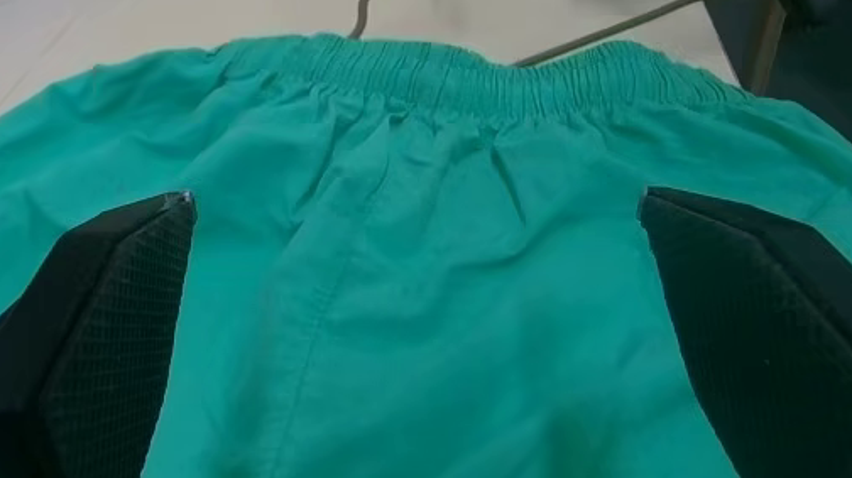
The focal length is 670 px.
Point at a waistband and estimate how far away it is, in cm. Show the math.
Pixel: (421, 75)
Edges: (226, 73), (728, 84)
Span in the image = sqrt((728 - 226)^2 + (84 - 73)^2) = 502 px
True span ≈ 19.0 cm
Distance from the camera = focal length * true span / span in the image = 670 * 19.0 / 502 = 25.4 cm
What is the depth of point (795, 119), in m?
0.21
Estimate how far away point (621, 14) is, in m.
0.31
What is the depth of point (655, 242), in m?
0.10
